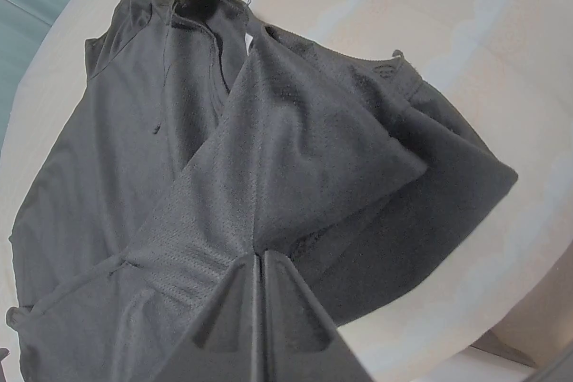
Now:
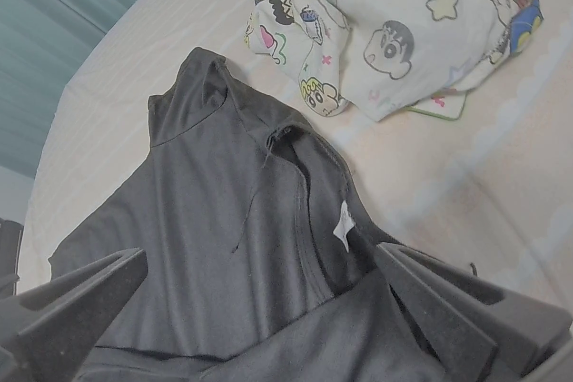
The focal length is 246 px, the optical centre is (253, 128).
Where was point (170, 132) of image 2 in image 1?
[103, 63]
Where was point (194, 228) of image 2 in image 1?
[123, 129]
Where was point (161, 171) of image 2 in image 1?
[95, 98]
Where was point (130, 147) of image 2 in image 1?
[71, 97]
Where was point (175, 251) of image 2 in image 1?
[106, 158]
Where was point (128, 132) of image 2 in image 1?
[71, 86]
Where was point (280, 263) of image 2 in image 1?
[196, 120]
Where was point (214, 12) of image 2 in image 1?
out of view
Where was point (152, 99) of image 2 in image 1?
[88, 42]
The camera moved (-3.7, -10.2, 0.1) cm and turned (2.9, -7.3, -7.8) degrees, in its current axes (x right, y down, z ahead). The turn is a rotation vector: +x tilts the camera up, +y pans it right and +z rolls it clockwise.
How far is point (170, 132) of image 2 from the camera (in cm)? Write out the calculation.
In image 1: (103, 63)
Lens distortion: too large to triangulate
Depth ≈ 32.2 cm
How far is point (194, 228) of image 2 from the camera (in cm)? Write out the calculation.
In image 1: (123, 129)
Lens distortion: too large to triangulate
Depth ≈ 23.2 cm
